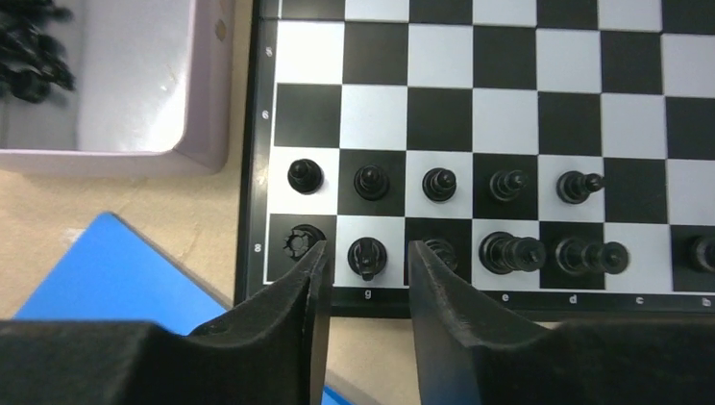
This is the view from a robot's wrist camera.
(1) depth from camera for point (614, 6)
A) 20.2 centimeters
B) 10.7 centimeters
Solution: A
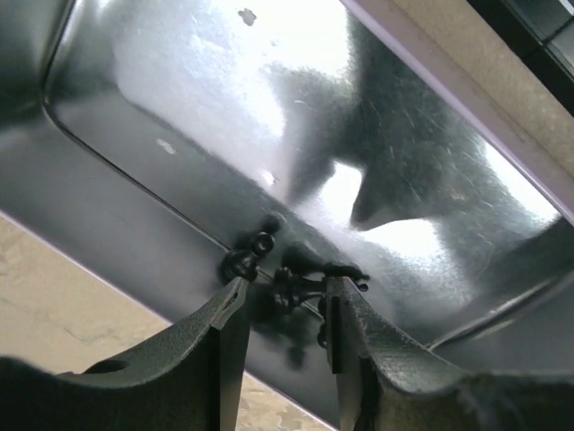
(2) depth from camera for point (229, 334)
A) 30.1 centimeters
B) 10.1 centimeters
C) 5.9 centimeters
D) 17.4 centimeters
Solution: B
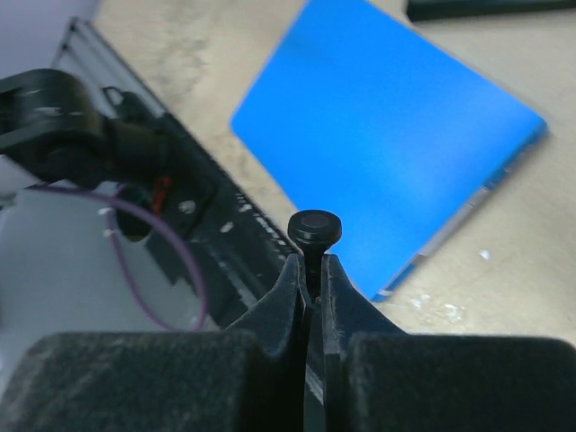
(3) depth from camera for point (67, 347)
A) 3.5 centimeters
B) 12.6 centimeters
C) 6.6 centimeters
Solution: A
